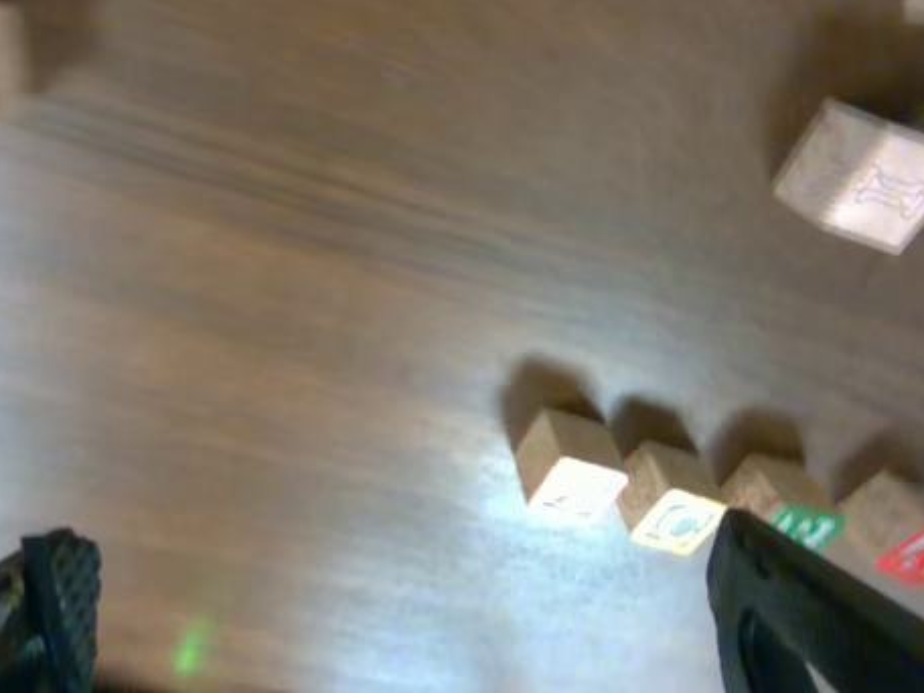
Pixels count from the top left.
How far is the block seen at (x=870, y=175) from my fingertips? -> Something like 7.4 inches.
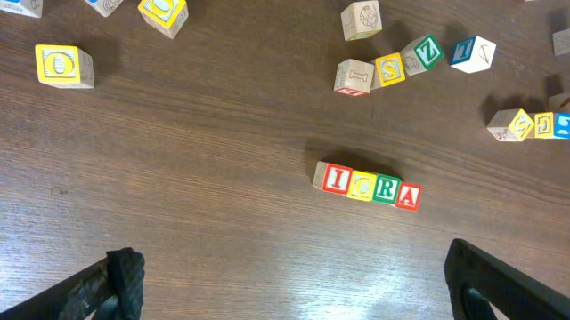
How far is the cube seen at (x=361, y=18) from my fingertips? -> Something like 11.1 inches.
